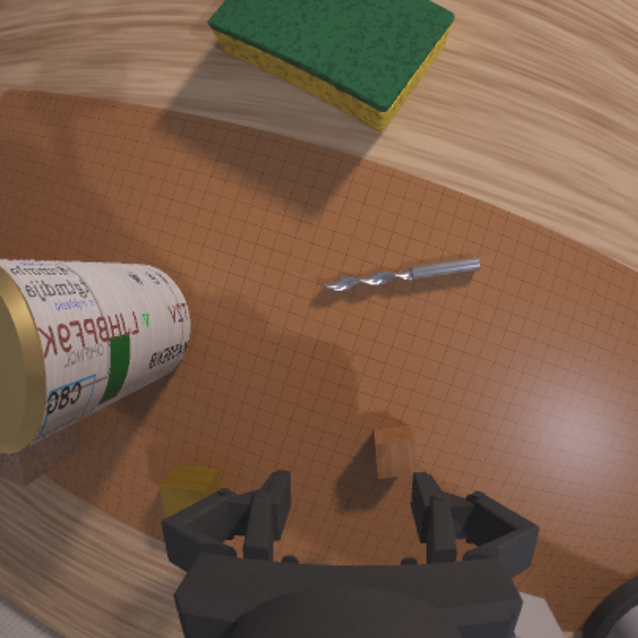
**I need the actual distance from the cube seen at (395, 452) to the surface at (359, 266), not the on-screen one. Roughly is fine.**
Looks like 10 cm.

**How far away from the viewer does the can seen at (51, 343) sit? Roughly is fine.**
I'd say 10 cm.

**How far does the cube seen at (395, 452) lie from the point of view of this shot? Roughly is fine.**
It's 19 cm away.

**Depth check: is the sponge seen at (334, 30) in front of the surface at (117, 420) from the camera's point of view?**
yes

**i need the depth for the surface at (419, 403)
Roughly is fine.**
Somewhere near 21 cm.

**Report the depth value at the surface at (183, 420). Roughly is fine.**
Somewhere near 22 cm.

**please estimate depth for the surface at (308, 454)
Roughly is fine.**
Looks like 22 cm.

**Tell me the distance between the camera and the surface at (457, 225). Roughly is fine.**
Approximately 20 cm.

